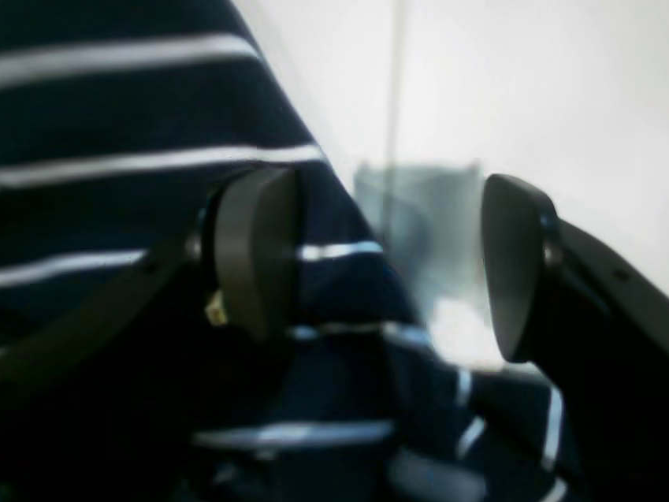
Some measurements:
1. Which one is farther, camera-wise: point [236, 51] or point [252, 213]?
point [236, 51]
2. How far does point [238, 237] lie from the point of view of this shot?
3.3 in
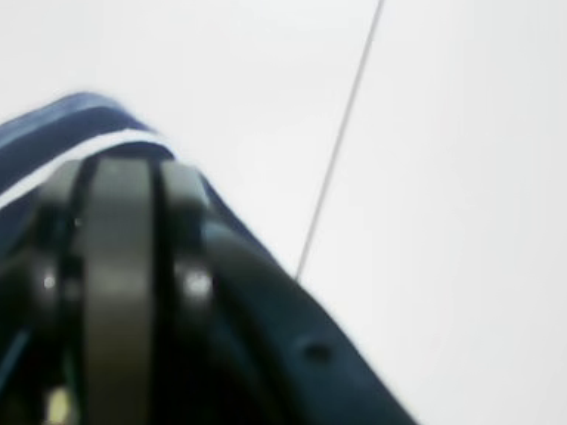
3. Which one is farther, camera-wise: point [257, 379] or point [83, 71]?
point [83, 71]
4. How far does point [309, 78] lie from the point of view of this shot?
9.4 in
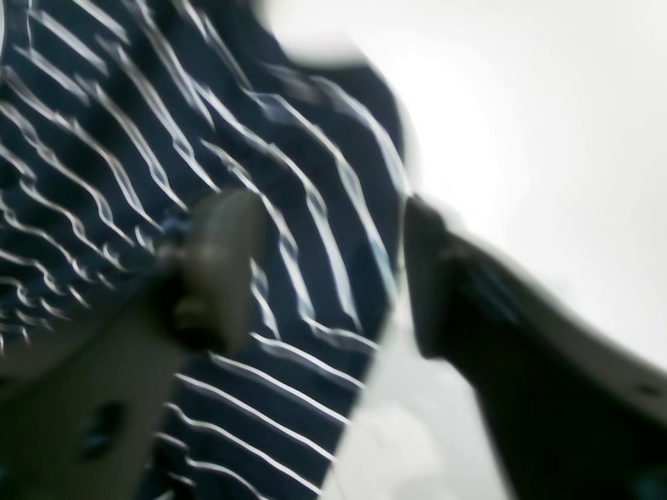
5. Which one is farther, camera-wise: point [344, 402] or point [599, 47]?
point [344, 402]
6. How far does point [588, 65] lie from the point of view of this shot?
7.8 in
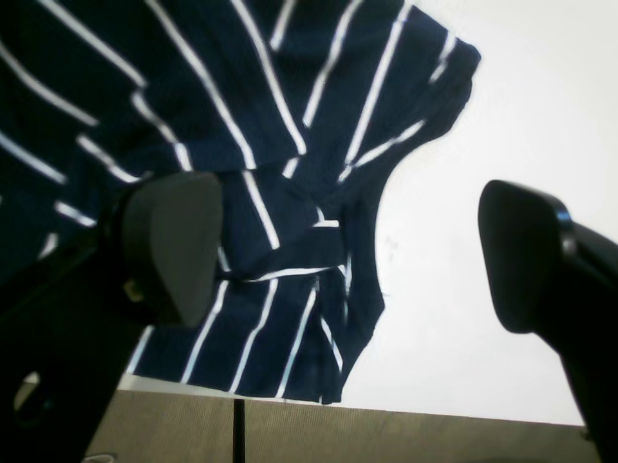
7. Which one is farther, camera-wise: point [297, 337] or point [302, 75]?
point [297, 337]
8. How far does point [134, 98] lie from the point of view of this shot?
6.5 in
